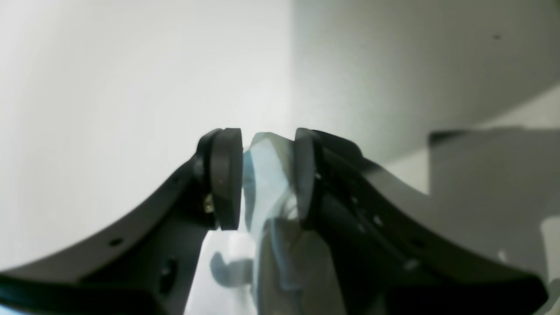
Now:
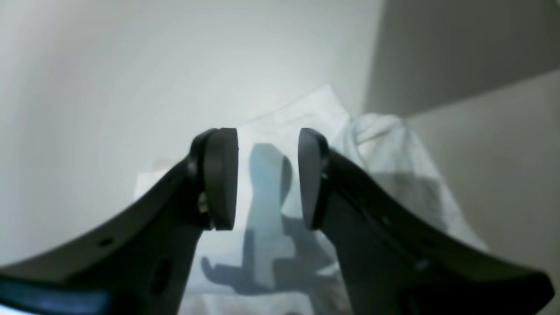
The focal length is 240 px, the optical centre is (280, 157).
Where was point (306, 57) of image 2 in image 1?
[222, 125]
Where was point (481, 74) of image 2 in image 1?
[441, 110]
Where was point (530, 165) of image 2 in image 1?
[546, 244]
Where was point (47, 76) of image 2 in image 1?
[34, 174]
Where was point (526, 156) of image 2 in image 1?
[538, 231]
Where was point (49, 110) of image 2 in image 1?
[39, 204]
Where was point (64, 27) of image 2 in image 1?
[37, 129]
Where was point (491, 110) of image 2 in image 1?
[465, 162]
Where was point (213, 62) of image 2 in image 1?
[143, 144]
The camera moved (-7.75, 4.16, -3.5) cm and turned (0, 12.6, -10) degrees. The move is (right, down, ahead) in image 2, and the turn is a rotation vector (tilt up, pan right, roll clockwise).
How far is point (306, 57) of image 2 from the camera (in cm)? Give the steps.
In image 1: (222, 125)
Lens distortion: small
Without the rotation = (222, 125) rotated by (0, -12.6, 10) degrees = (170, 107)
Disparity in x = 170 - 306 = -136 px
Pixels from centre = 170 - 280 = -110 px
Depth = (focal length * move right - pixels from centre * move ahead) / disparity = (240 * (-7.75) - (-110) * (-3.5)) / (-136) = (-1860 - 385) / (-136) = -2245 / (-136) = 16.5 cm
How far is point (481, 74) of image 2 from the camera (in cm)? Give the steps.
In image 1: (441, 110)
Lens distortion: small
Without the rotation = (441, 110) rotated by (0, -12.6, 10) degrees = (378, 136)
Disparity in x = 378 - 481 = -103 px
Pixels from centre = 378 - 280 = 98 px
Depth = (focal length * move right - pixels from centre * move ahead) / disparity = (240 * (-7.75) - 98 * (-3.5)) / (-103) = (-1860 - (-343)) / (-103) = -1517 / (-103) = 14.7 cm
